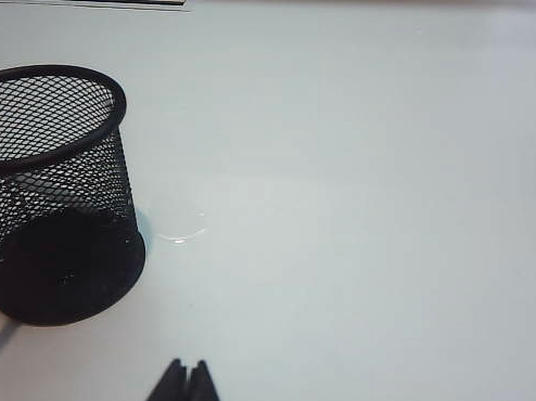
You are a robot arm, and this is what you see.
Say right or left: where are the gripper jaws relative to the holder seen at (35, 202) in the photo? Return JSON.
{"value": "right"}

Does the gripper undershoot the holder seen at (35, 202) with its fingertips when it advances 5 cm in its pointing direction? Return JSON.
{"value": true}

